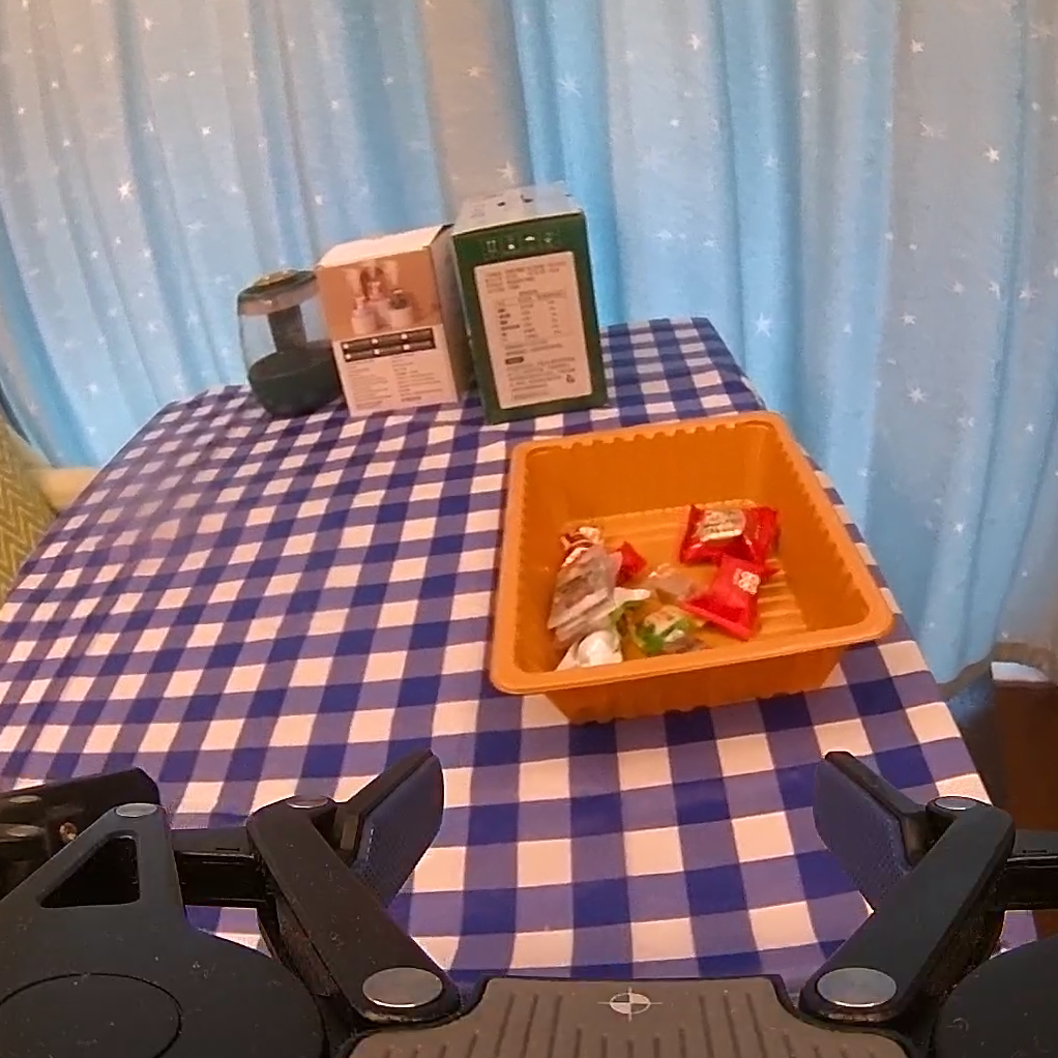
In the wrist camera's frame, what's the left/right, up/down and forward/back translation from the green carton seen at <518, 242> to the red candy seen at <725, 603>? In inches, please. -> right 6.4; down 12.7; back 6.6
Looking through the camera, how would the ridged orange plastic bin seen at <633, 481> have to move, left/right, up/down and forward/back, to end up at the green carton seen at <518, 242>? In inches, please. -> left 4.1; up 9.1; forward 2.2
Is the ridged orange plastic bin seen at <633, 481> more than 6 inches wide from edge to edge? Reply YES or NO. -> YES.
